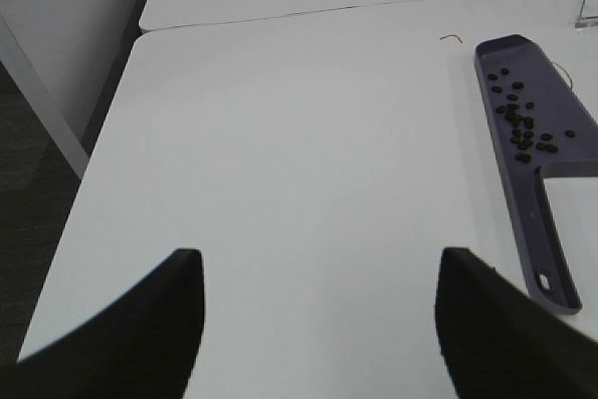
How should I move, left or right, to get my gripper in line with the dustpan near x=563, y=140? Right, as far as I can tell.
How far must the jaws travel forward to reach the level of the dustpan near x=563, y=140? [inches] Around 13.1 inches to go.
